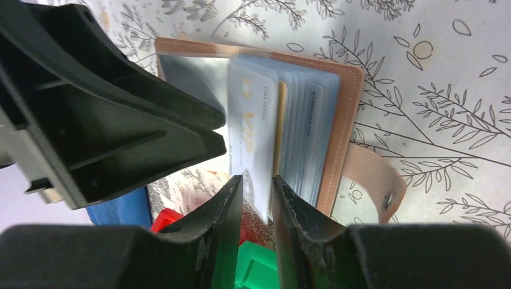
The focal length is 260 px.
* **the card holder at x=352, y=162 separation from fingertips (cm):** 5.5
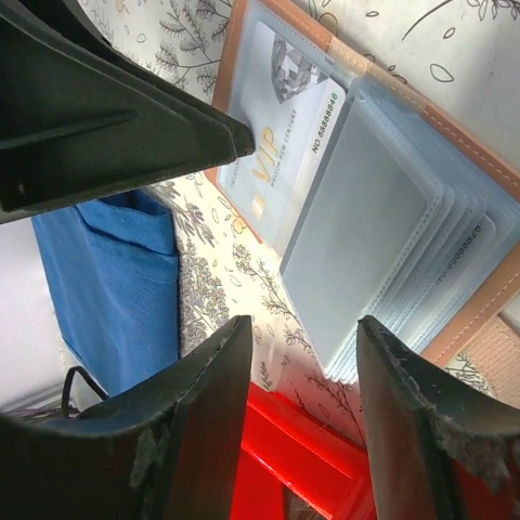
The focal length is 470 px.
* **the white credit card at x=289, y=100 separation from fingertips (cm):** 8.7
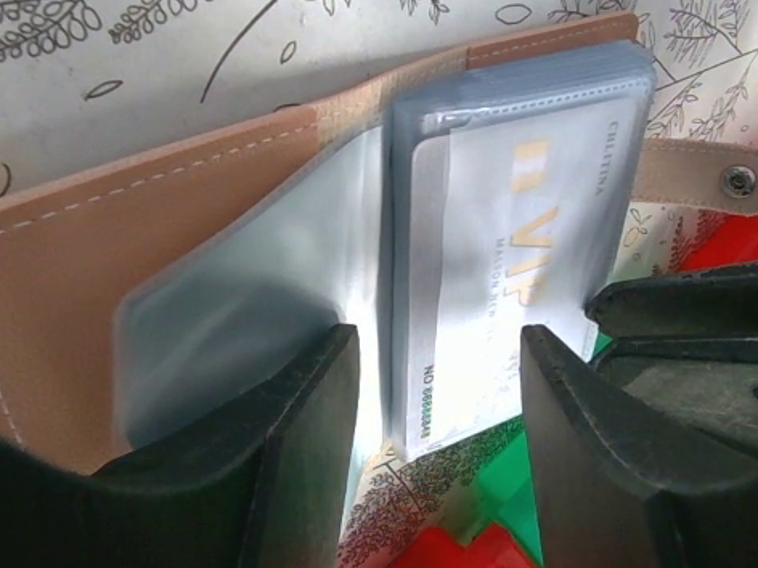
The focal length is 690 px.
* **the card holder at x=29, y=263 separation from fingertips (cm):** 8.2
